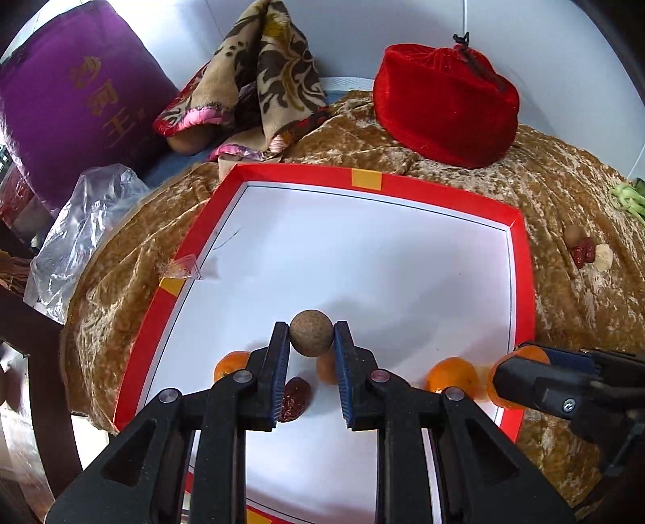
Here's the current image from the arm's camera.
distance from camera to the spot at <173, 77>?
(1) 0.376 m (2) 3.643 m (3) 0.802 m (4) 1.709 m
1
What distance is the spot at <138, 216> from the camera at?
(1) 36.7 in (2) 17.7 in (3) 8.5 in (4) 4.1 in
3
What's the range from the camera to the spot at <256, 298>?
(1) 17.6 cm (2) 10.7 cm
1
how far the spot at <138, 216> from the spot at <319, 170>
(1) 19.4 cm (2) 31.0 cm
1
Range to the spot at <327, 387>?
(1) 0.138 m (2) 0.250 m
1
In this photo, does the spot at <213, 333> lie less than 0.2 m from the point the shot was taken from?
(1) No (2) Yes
2
